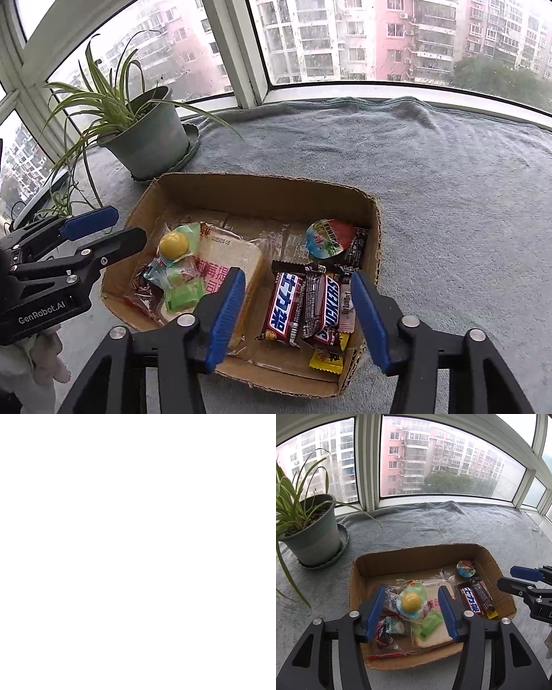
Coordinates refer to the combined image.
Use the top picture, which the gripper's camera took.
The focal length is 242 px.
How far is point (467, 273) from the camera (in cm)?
19.8
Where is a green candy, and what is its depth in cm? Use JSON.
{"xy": [183, 294], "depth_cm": 19.3}
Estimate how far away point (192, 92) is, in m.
0.447
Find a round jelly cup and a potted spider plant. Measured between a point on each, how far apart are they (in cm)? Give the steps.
Round jelly cup: at (328, 238), depth ≈ 22.1 cm
Potted spider plant: at (146, 138), depth ≈ 29.3 cm
Offset in the image plane ≈ 28.3 cm
Depth offset = 29.3 − 22.1 = 7.2 cm
Total distance = √(offset in the image plane² + depth offset²) = √(28.3² + 7.2²) = 29.2 cm
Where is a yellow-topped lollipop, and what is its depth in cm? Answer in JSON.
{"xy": [174, 244], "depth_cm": 20.4}
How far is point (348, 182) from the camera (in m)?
0.290
